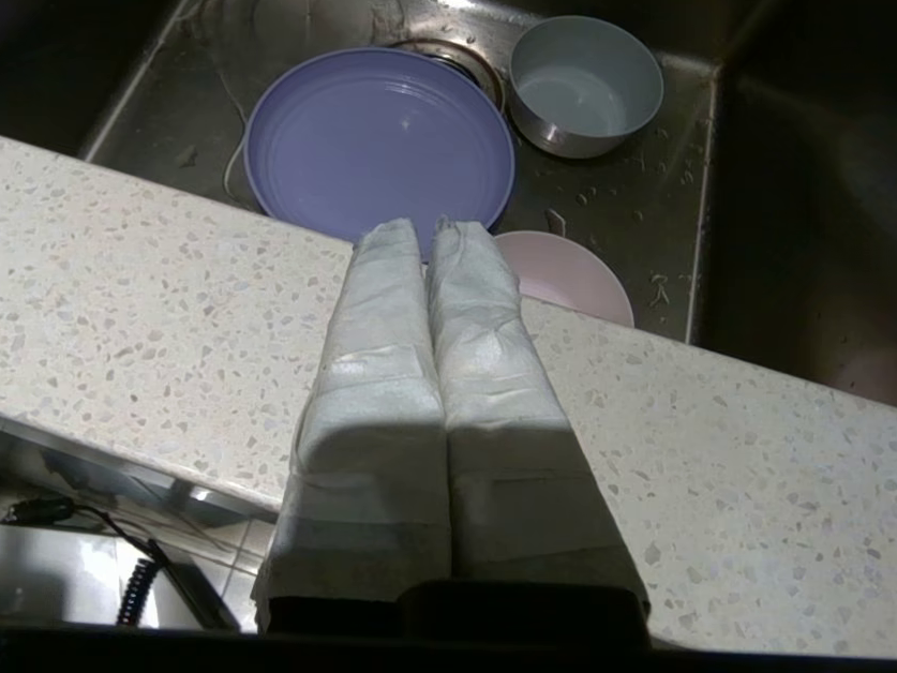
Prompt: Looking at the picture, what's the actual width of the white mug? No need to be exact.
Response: approx. 12 centimetres

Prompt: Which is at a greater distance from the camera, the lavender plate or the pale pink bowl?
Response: the lavender plate

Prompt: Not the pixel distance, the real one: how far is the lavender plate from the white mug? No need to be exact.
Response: approx. 18 centimetres

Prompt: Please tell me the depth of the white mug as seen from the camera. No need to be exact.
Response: approx. 56 centimetres

